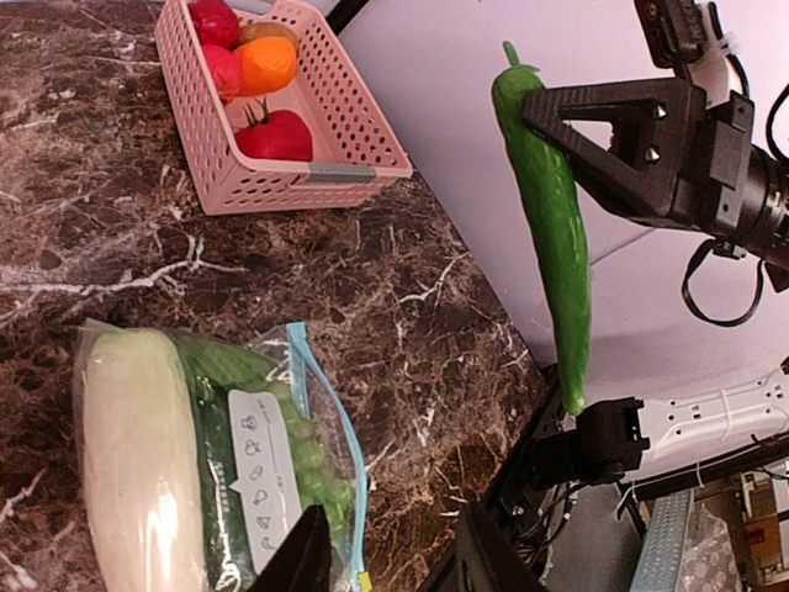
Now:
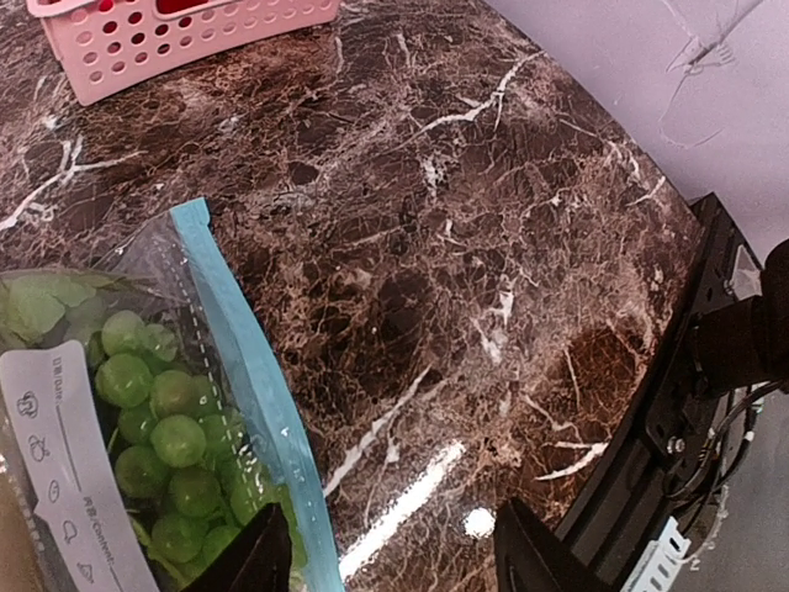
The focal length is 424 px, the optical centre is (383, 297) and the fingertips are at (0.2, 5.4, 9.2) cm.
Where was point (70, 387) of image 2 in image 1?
[273, 418]
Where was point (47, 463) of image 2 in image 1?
[257, 456]
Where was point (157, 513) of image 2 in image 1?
[300, 492]
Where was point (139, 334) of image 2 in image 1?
[290, 396]
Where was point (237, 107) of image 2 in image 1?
[302, 258]
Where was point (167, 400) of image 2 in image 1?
[306, 432]
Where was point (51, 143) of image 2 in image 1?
[178, 232]
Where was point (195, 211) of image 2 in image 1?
[299, 330]
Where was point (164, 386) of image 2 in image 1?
[304, 425]
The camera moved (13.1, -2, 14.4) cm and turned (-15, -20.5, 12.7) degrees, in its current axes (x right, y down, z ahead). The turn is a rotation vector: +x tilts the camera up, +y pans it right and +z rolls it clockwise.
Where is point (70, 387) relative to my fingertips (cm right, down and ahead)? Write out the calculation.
Match in image 1: (273, 418)
Lens distortion: too large to triangulate
Depth ~ 10.6 cm
Right of the camera ~ -9.9 cm
Down from the camera ~ 2.8 cm
Offset = (right, down, depth) - fingertips = (-9.9, 2.8, 10.6) - (0.2, 5.4, 9.2) = (-10.1, -2.6, 1.4) cm
Would closing now pinch that exact spot? no
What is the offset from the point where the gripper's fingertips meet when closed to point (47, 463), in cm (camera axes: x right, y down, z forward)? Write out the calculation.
Match in image 1: (257, 456)
Lens distortion: too large to triangulate
Depth ~ 9.6 cm
Right of the camera ~ -10.6 cm
Down from the camera ~ 5.1 cm
Offset = (right, down, depth) - fingertips = (-10.6, 5.1, 9.6) - (0.2, 5.4, 9.2) = (-10.8, -0.3, 0.4) cm
Would closing now pinch that exact spot? no
